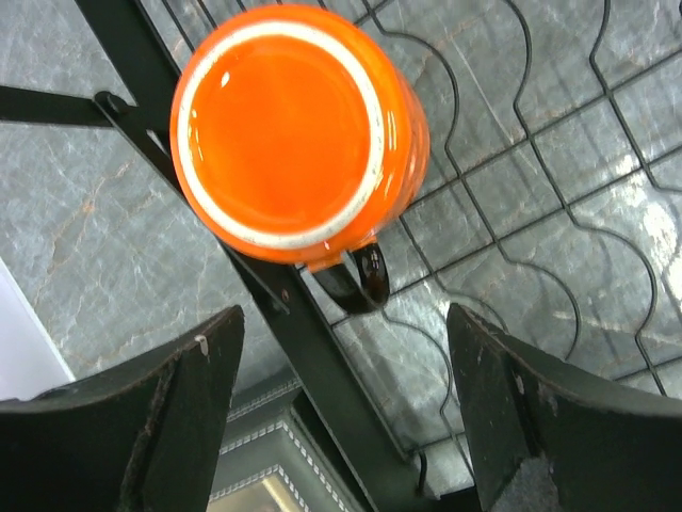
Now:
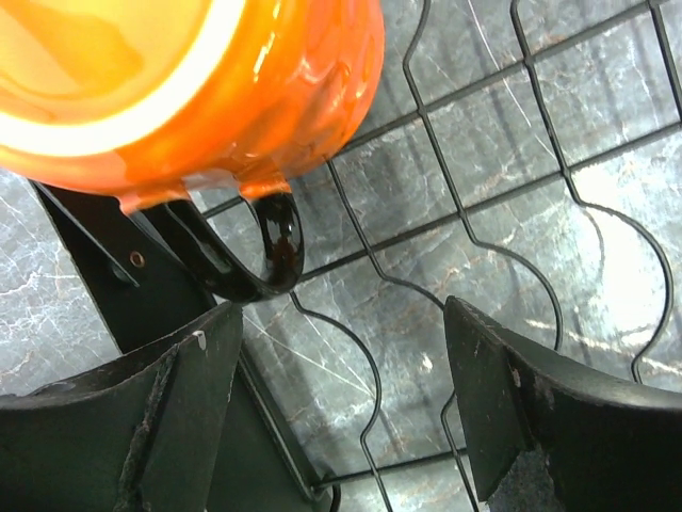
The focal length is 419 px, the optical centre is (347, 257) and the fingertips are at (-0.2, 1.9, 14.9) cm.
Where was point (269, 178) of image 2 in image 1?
[366, 238]
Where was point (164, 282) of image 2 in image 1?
[298, 310]
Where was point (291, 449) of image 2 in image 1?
[385, 426]
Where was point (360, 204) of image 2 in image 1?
[419, 240]
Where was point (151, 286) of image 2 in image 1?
[293, 314]
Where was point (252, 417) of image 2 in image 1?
[358, 403]
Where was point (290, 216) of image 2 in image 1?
[378, 258]
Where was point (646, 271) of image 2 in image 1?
[636, 269]
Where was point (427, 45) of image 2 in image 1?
[457, 126]
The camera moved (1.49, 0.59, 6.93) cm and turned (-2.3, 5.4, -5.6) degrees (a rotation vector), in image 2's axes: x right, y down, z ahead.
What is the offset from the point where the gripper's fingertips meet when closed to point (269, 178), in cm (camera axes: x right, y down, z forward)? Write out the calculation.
In image 1: (366, 238)
Lens distortion: small
With the camera's turn undone = (366, 238) rotated by (2.3, -5.4, 5.6) degrees = (329, 221)
Shift in x = 329 − 269 = 60 px
Pixels from centre = 329 − 347 = -18 px
Depth = (focal length × move right − pixels from centre × move ahead) / shift = (419 × 1.49 − (-18) × 6.93) / 60 = (624.31 − (-124.74)) / 60 = 749.05 / 60 = 12.5 cm
Right of the camera = (x − centre x) × depth / focal length = (269 − 347) × 12.5 / 419 = -2.3 cm
Down from the camera = (y − centre y) × depth / focal length = (178 − 257) × 12.5 / 419 = -2.4 cm
From the fingertips = (right, down, depth) − fingertips = (-2.3, -2.4, 12.5) − (-0.2, 1.9, 14.9) = (-2.1, -4.3, -2.4) cm
If I closed now, would that point be between the fingertips? no
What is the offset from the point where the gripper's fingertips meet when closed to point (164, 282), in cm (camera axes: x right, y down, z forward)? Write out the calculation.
In image 1: (298, 310)
Lens distortion: small
With the camera's turn undone = (298, 310) rotated by (2.3, -5.4, 5.6) degrees = (254, 287)
Shift in x = 254 − 164 = 90 px
Pixels from centre = 254 − 347 = -93 px
Depth = (focal length × move right − pixels from centre × move ahead) / shift = (419 × 1.49 − (-93) × 6.93) / 90 = (624.31 − (-644.49)) / 90 = 1268.8 / 90 = 14.1 cm
Right of the camera = (x − centre x) × depth / focal length = (164 − 347) × 14.1 / 419 = -6.2 cm
Down from the camera = (y − centre y) × depth / focal length = (282 − 257) × 14.1 / 419 = 0.8 cm
From the fingertips = (right, down, depth) − fingertips = (-6.2, 0.8, 14.1) − (-0.2, 1.9, 14.9) = (-6.0, -1.1, -0.8) cm
If I closed now, would that point be between the fingertips? no
